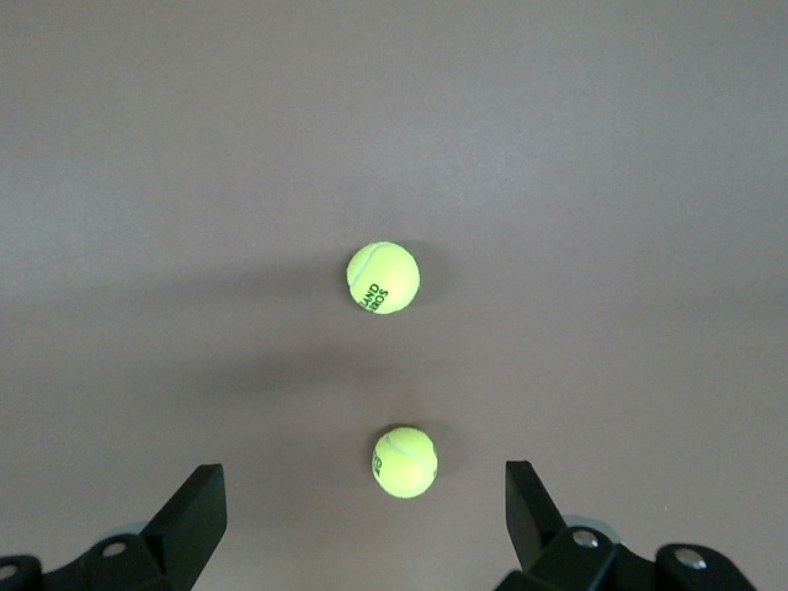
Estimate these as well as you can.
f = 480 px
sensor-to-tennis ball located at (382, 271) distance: 43 cm
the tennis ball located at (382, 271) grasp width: 7 cm
